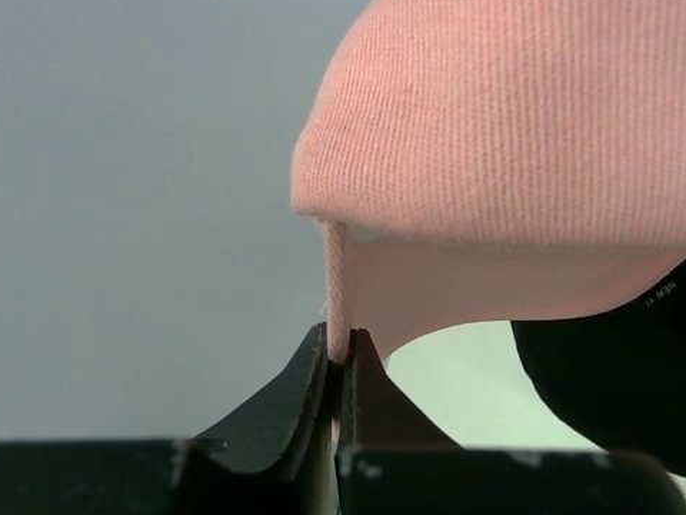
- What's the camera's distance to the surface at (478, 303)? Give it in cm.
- 18.1 centimetres
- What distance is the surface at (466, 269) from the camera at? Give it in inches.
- 6.7 inches
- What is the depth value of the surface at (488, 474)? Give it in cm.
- 3.2 centimetres
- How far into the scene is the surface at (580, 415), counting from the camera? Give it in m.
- 0.294 metres
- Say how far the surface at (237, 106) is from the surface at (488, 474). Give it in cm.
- 42.5 centimetres
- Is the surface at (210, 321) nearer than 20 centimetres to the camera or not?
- no
